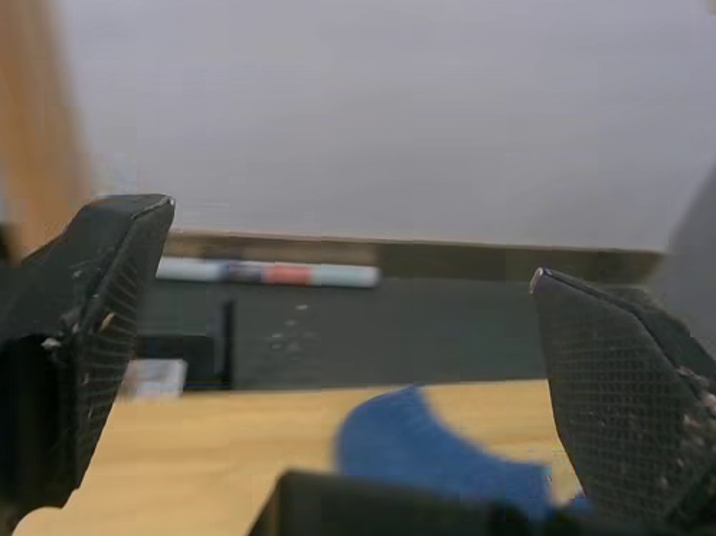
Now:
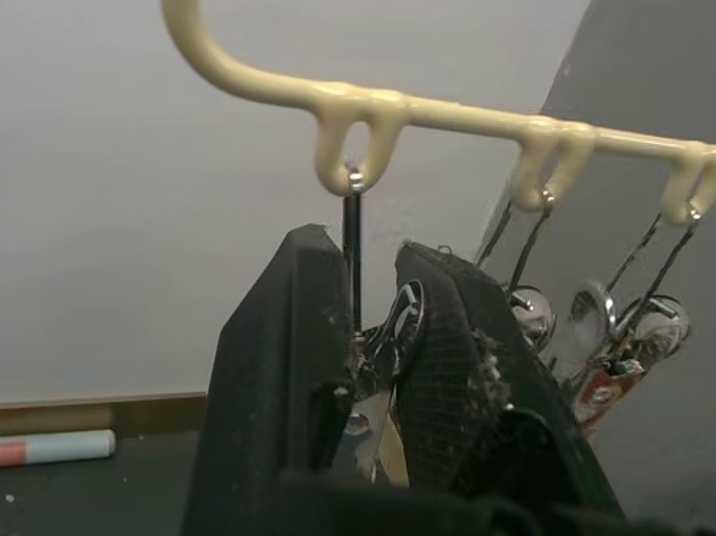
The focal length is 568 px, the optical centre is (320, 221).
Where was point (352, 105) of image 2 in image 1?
moved
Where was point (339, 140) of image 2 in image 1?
moved
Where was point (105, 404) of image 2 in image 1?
[372, 240]
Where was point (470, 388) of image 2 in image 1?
on the gripper
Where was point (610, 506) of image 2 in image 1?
on the gripper
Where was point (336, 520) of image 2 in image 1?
on the gripper
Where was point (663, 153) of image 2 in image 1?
out of view
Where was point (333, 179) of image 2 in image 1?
moved
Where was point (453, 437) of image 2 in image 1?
on the gripper
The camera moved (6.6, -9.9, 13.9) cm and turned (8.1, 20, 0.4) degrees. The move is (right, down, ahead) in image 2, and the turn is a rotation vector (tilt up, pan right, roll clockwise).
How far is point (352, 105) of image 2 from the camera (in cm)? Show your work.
Same point in image 1: it moved, so can't triangulate
Depth by eye ≈ 10.1 cm
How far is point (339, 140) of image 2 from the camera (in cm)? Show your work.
Same point in image 1: it moved, so can't triangulate
Depth by eye ≈ 10.5 cm
